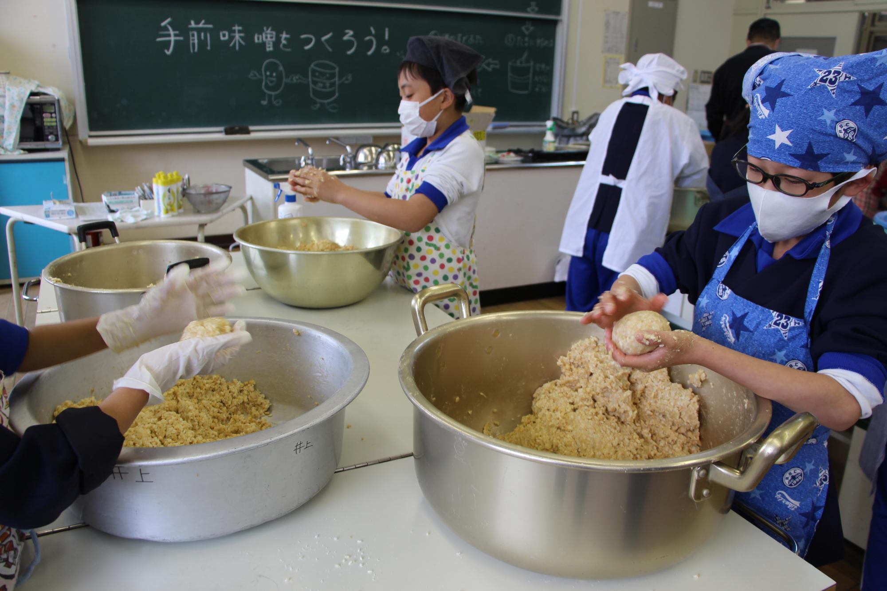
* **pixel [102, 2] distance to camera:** 3.3 metres
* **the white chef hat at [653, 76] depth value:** 2.6 metres
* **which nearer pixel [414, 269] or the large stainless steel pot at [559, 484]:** the large stainless steel pot at [559, 484]
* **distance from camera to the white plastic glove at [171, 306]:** 1.0 metres
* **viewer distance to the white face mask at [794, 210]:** 1.0 metres
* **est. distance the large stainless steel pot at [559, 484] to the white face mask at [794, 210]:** 0.5 metres
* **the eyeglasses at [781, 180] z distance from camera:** 1.0 metres
